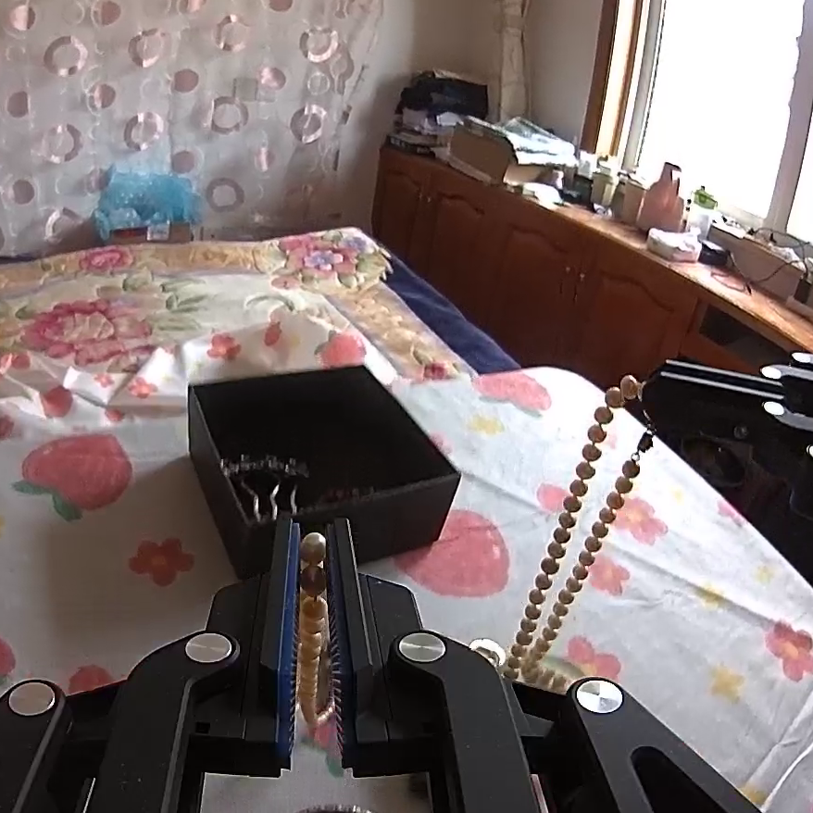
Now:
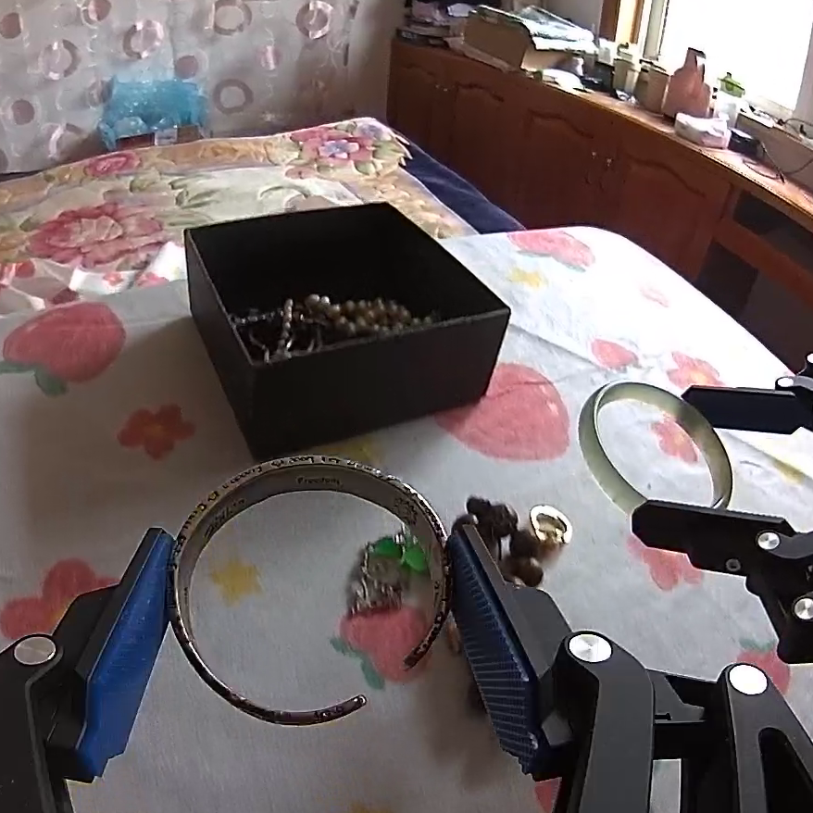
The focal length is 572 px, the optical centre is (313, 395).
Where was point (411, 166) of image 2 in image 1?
[391, 280]
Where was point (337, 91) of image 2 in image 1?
[325, 195]
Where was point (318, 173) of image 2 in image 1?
[303, 284]
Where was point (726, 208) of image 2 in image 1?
[693, 322]
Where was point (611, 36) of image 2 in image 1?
[592, 148]
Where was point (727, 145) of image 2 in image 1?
[697, 259]
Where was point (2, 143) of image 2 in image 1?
[0, 220]
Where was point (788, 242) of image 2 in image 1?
[752, 352]
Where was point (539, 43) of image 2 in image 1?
[521, 158]
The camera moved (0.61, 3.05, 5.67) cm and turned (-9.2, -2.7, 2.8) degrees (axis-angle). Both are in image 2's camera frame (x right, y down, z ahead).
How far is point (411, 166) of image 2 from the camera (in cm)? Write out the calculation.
Match in image 1: (391, 280)
Lens distortion: too large to triangulate
Depth by eye ≈ 130.1 cm
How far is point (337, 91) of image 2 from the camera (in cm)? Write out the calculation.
Match in image 1: (325, 195)
Lens distortion: too large to triangulate
Depth by eye ≈ 203.0 cm
